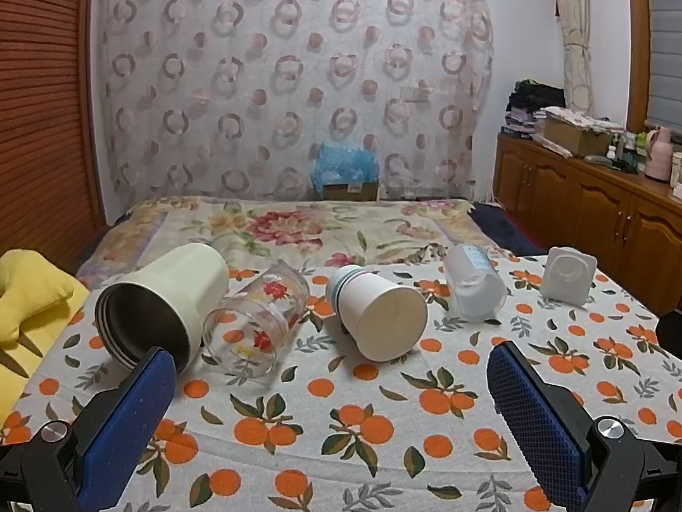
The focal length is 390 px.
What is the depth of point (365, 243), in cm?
124.4
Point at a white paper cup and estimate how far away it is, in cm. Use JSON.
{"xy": [384, 315], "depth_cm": 31.3}
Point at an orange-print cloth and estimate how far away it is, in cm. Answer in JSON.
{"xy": [349, 492], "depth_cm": 20.6}
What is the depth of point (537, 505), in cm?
18.0
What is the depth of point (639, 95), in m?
1.48
